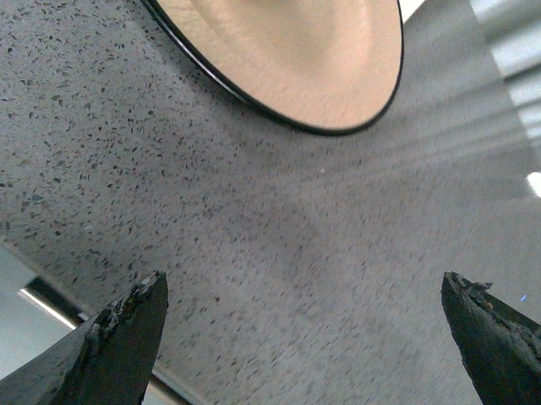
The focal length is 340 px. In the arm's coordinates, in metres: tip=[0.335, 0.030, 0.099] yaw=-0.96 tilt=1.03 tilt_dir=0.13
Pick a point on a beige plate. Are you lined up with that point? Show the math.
Beige plate: pixel (318, 63)
Going straight down, the gripper lands at: (174, 296)
Error right in the image ≈ 0.070 m
Error up in the image ≈ 0.160 m
Image right, in the arm's axes = (cos(yaw), sin(yaw)) = (cos(-0.96), sin(-0.96)) = (0.574, -0.819)
Image up, in the arm's axes = (-sin(yaw), cos(yaw)) = (0.819, 0.574)
Move = error right × image right + error up × image up = 0.070 × (0.574, -0.819) + 0.160 × (0.819, 0.574) = (0.171, 0.035) m
New position = tip + move = (0.335, 0.030) + (0.171, 0.035) = (0.506, 0.065) m
Length of the move = √(0.171² + 0.035²) = 0.175 m
Lined up (within 0.02 m)? 0.175 ≥ 0.02, so no
